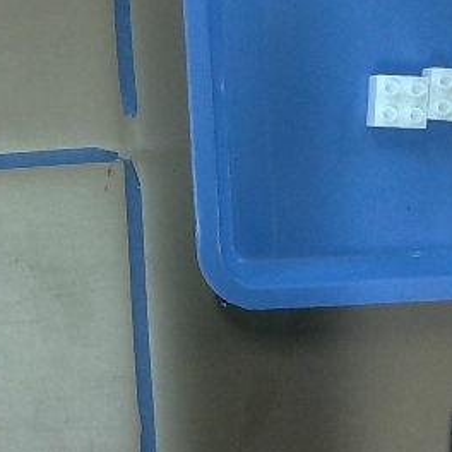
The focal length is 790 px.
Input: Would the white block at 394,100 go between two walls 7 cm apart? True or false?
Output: True
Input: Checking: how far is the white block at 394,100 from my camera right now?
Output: Maybe 49.2 cm.
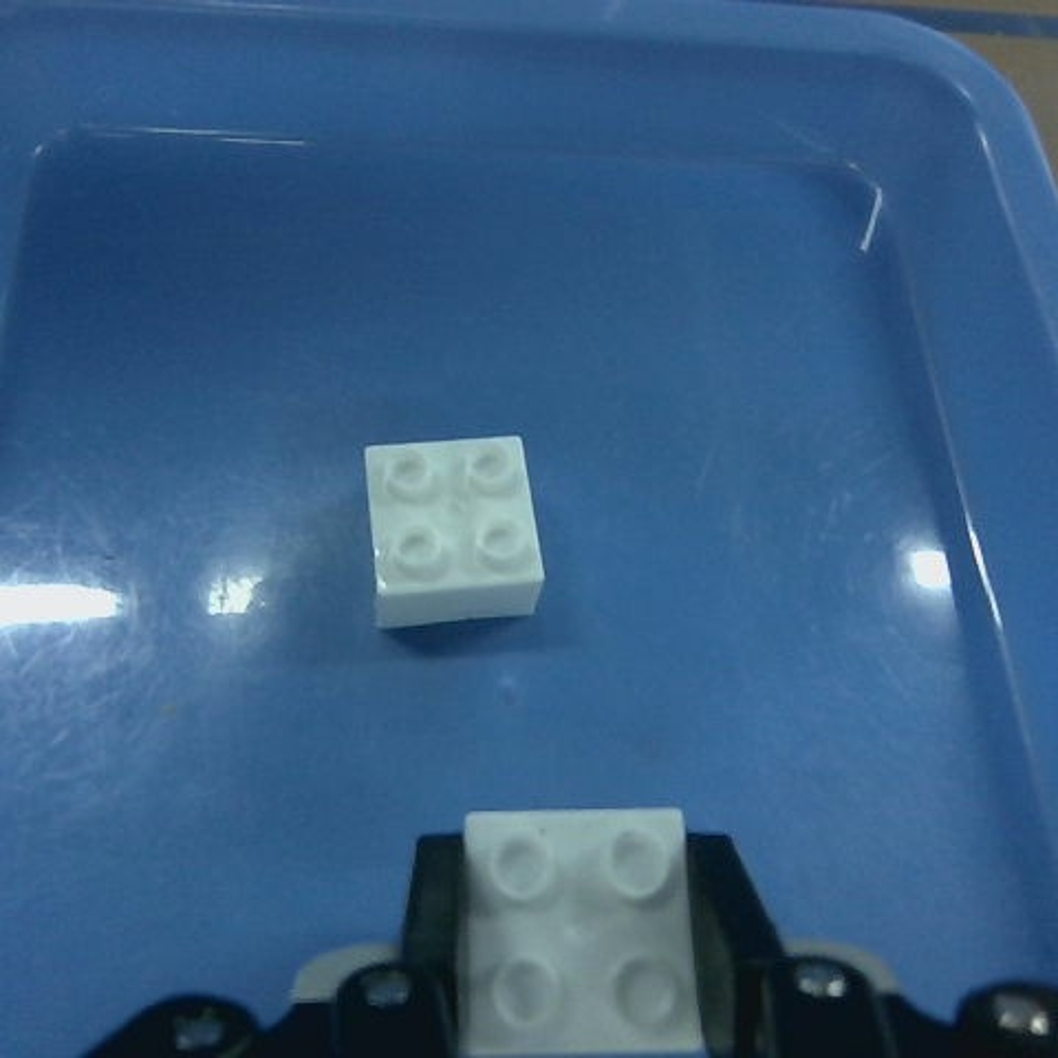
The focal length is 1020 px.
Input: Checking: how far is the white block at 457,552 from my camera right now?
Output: Maybe 19.6 cm.
